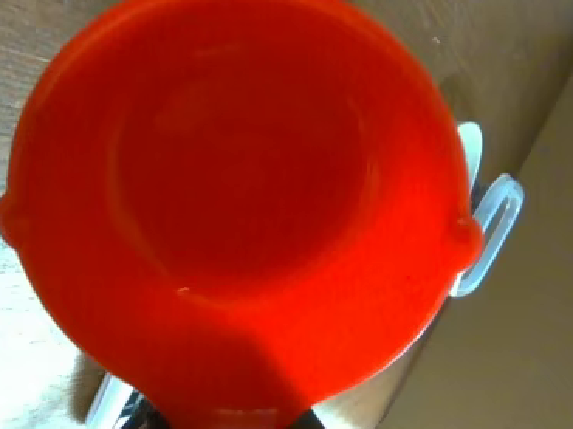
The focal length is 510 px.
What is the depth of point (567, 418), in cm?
81.7
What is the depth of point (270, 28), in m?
0.077
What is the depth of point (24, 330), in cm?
19.1
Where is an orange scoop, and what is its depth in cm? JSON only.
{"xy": [236, 223], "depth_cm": 9.4}
